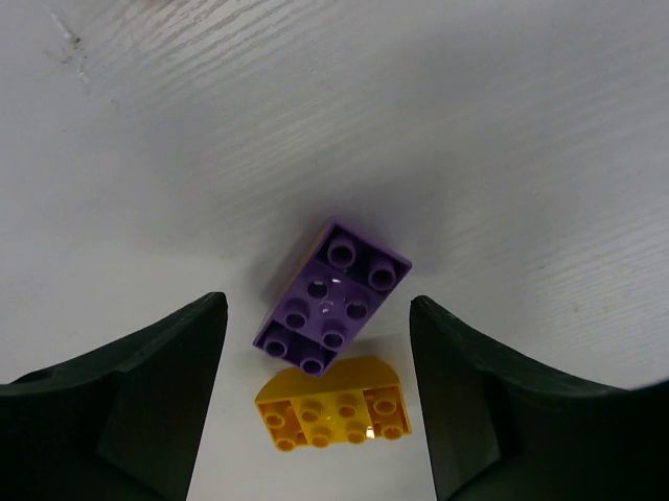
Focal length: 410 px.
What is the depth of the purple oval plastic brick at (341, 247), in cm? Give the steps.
Physical size ≈ 1.1 cm
Edge pixels: (341, 236), (341, 268)
Size in pixels = 268 - 236 = 32 px
Depth = focal length × physical size / size in pixels = 410 × 1.1 / 32 = 14.1 cm
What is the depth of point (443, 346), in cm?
10.4
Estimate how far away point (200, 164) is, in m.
0.146
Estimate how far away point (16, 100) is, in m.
0.140
